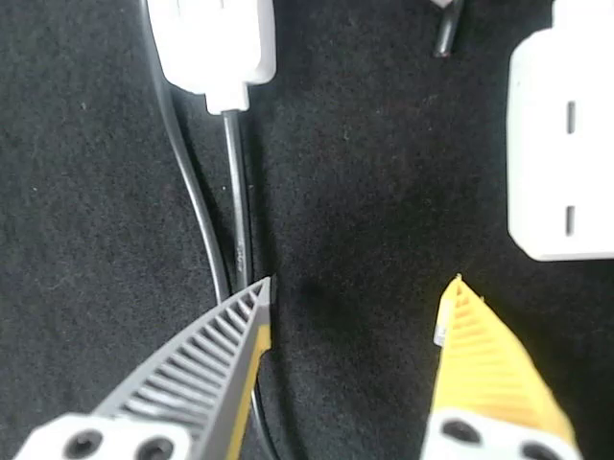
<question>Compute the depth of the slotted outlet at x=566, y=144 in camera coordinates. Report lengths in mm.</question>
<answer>95 millimetres</answer>
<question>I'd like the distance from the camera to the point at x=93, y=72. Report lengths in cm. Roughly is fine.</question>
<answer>14 centimetres</answer>
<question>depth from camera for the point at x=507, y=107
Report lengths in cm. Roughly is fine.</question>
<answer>11 centimetres</answer>
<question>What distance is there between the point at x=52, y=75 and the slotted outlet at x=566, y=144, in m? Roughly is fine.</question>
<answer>0.15 metres</answer>
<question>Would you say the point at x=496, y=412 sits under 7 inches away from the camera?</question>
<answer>Yes</answer>
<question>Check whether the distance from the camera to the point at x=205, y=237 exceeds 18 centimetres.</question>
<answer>No</answer>
